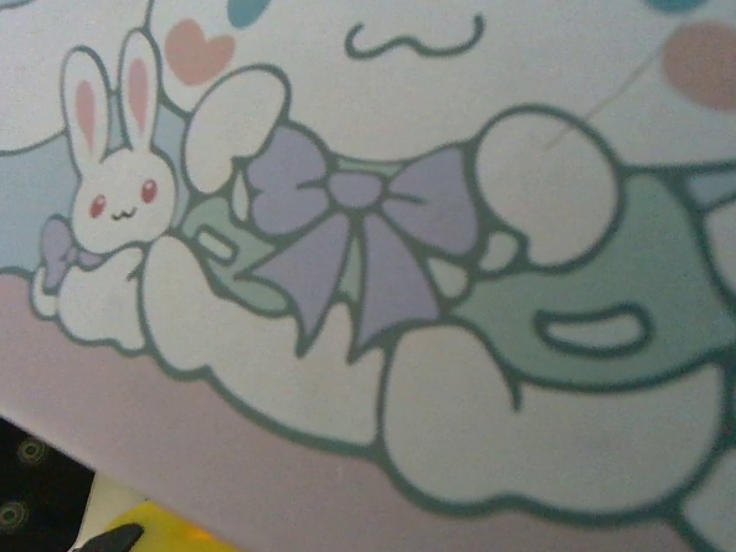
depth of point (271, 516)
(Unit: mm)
Looks like 59 millimetres.
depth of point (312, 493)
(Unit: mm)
Looks like 59 millimetres.
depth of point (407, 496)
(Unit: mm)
Looks like 56 millimetres.
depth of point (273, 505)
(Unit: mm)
Looks like 59 millimetres.
